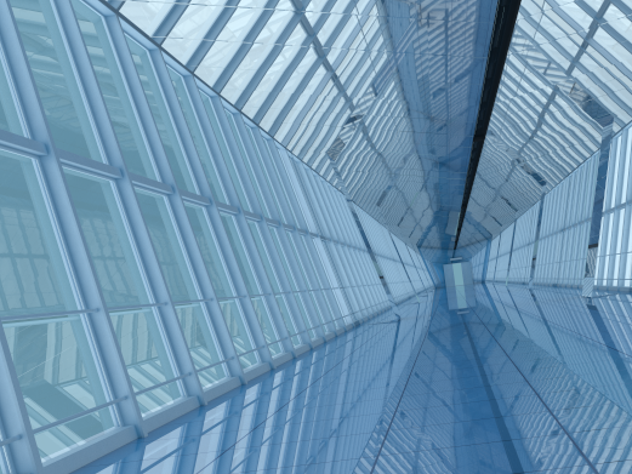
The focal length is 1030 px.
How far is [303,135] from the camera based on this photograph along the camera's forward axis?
2361cm

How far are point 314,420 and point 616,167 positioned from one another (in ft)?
65.0

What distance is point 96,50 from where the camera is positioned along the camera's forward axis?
31222mm

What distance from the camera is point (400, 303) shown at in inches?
1799

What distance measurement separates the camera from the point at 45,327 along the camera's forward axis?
2813 centimetres

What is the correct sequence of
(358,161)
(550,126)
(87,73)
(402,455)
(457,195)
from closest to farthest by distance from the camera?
(402,455) → (87,73) → (550,126) → (358,161) → (457,195)

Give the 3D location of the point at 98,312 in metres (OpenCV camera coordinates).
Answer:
(-1.66, 0.52, 8.50)

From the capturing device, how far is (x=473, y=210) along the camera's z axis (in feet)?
157

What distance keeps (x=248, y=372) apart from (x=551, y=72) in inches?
264

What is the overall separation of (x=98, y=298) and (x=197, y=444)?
5.10 ft

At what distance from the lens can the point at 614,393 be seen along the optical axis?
23.7 ft

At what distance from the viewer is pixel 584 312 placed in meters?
19.0

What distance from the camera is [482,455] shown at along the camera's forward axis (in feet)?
18.2

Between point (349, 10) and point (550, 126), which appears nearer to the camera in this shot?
point (349, 10)

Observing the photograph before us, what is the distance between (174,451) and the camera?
733 centimetres

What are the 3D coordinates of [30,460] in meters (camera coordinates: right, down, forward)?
(-1.57, 1.17, 6.41)

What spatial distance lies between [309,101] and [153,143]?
633cm

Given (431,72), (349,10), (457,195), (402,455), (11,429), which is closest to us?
(402,455)

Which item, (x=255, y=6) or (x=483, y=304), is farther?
(x=483, y=304)

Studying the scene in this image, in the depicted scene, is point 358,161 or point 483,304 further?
point 483,304

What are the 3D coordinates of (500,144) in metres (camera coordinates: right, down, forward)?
(4.29, -2.09, 24.11)

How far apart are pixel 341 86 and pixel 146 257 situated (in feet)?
22.9

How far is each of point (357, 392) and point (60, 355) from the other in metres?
19.0
